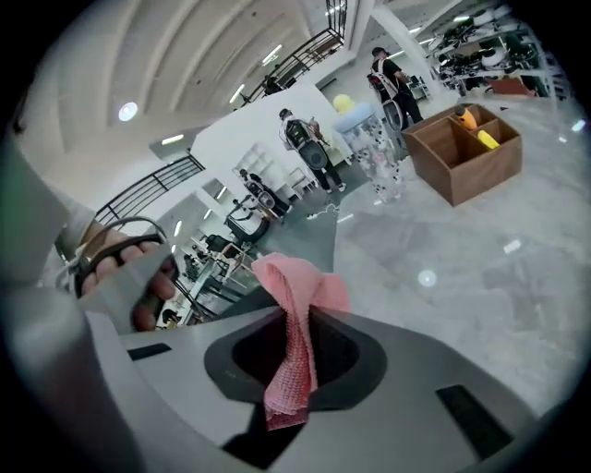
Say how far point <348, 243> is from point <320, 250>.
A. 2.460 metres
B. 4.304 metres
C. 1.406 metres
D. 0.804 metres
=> C. 1.406 metres
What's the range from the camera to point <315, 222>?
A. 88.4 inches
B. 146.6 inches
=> A. 88.4 inches
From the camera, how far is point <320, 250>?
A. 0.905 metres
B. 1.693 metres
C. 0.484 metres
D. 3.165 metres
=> B. 1.693 metres
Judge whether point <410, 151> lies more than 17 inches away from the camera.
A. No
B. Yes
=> A. No
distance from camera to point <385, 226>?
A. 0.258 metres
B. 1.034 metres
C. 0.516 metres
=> A. 0.258 metres
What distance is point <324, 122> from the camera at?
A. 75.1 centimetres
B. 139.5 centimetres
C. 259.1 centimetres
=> C. 259.1 centimetres
